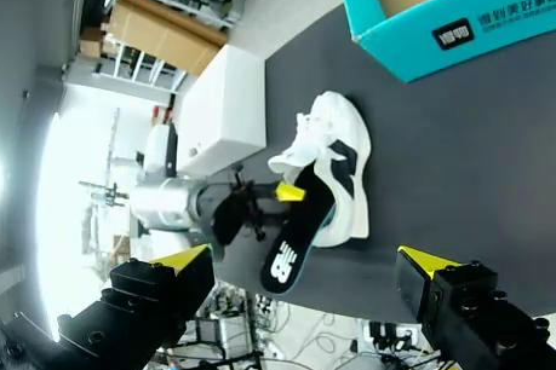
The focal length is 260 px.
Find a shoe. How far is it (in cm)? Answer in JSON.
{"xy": [332, 140], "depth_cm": 43.9}
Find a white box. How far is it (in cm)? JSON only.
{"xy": [222, 128], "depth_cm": 60.1}
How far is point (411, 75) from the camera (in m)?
0.39
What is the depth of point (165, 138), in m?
1.68
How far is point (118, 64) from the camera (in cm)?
361.9
